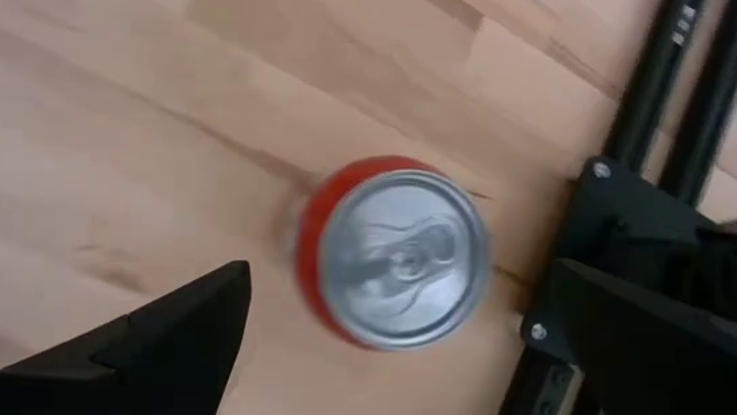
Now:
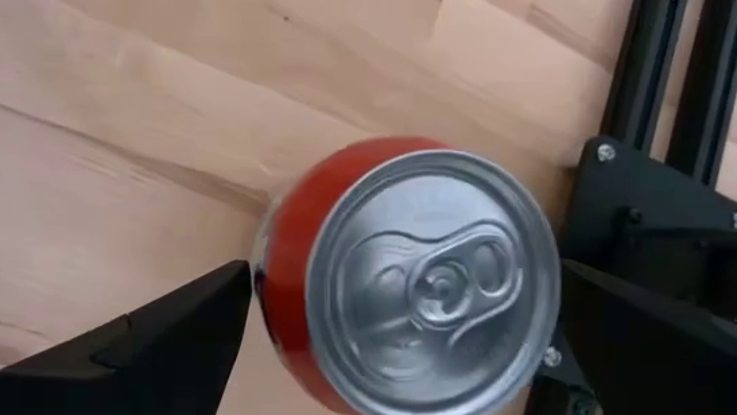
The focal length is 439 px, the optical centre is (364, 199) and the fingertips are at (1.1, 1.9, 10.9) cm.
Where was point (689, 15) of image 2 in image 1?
[691, 58]
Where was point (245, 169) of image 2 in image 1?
[300, 154]
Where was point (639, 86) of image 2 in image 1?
[637, 116]
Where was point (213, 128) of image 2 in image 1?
[282, 122]
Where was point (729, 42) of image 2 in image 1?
[724, 84]
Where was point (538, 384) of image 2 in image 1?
[526, 355]
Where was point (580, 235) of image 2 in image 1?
[572, 237]
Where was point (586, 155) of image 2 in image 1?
[586, 171]
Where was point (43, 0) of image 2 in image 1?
[172, 17]
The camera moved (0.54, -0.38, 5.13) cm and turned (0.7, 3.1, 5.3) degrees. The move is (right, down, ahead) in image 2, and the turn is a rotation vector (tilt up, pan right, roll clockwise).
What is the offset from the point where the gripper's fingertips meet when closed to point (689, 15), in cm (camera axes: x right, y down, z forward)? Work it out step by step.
In image 1: (691, 58)
Lens distortion: small
Without the rotation = (691, 58) rotated by (-0.7, -3.1, -5.3) degrees = (641, 42)
Shift in x = 641 - 689 = -48 px
Pixels from centre = 641 - 364 = 277 px
Depth = (focal length · move right - pixels from centre · move ahead) / shift = (439 · 0.54 - 277 · 5.13) / (-48) = (237.06 - 1421.01) / (-48) = -1183.95 / (-48) = 24.7 cm
Right of the camera ≈ 18.6 cm
Down from the camera ≈ -10.5 cm
Offset = (right, down, depth) - fingertips = (18.6, -10.5, 24.7) - (1.1, 1.9, 10.9) = (17.5, -12.4, 13.8) cm
Is that point where the fingertips would close? no
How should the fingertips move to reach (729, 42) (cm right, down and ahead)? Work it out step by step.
In image 1: (724, 84)
Lens distortion: small
Without the rotation = (724, 84) rotated by (-0.7, -3.1, -5.3) degrees = (674, 64)
Shift in x = 674 - 729 = -55 px
Pixels from centre = 674 - 364 = 310 px
Depth = (focal length · move right - pixels from centre · move ahead) / shift = (439 · 0.54 - 310 · 5.13) / (-55) = (237.06 - 1590.3) / (-55) = -1353.24 / (-55) = 24.6 cm
Right of the camera ≈ 20.8 cm
Down from the camera ≈ -8.9 cm
Offset = (right, down, depth) - fingertips = (20.8, -8.9, 24.6) - (1.1, 1.9, 10.9) = (19.7, -10.8, 13.7) cm
Is that point where the fingertips would close? no
